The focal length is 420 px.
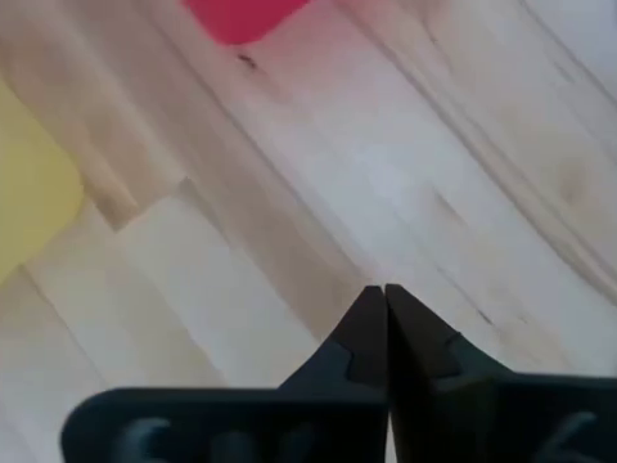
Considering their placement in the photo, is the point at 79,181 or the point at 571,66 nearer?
the point at 571,66

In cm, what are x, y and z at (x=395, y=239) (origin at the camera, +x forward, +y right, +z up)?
(19.1, 4.0, -0.4)

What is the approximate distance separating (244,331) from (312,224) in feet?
0.190

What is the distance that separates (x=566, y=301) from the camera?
0.176 meters

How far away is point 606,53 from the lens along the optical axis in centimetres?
19.1

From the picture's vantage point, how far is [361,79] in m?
0.205

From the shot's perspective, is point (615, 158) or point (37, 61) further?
point (37, 61)

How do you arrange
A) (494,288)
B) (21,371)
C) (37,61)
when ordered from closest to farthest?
1. (494,288)
2. (21,371)
3. (37,61)

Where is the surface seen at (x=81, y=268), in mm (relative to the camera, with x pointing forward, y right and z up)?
(208, -109, -18)

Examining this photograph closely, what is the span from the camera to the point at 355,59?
20.7cm

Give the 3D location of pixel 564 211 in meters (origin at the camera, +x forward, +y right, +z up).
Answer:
(0.182, 0.117, 0.009)

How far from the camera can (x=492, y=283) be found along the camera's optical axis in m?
0.181

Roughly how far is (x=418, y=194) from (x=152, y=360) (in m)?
0.145

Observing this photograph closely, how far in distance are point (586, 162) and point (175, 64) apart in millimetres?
208

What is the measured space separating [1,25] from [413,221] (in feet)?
0.801

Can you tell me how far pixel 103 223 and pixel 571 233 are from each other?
221mm

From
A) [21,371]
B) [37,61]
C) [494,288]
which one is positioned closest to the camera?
[494,288]

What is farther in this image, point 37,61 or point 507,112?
point 37,61

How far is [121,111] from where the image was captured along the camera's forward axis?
0.721 feet

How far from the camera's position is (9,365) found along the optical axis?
205mm

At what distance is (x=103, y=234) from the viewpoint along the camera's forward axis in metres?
0.210

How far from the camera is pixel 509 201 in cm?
18.7

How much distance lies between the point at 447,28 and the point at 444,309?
138 millimetres
